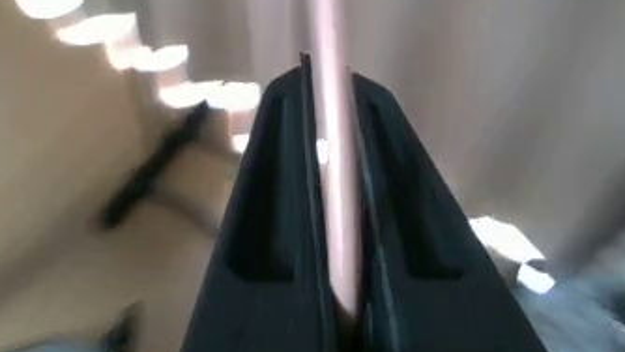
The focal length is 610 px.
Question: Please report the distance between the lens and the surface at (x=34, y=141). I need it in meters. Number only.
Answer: 1.27

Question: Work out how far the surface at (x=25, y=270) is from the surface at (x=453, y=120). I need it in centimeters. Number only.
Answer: 84

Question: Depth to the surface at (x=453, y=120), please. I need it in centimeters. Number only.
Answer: 104

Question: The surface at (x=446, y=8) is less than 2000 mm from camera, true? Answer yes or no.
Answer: Yes.

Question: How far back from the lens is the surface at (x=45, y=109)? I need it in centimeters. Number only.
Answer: 131

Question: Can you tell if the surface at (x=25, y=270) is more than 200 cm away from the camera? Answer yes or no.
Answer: No.

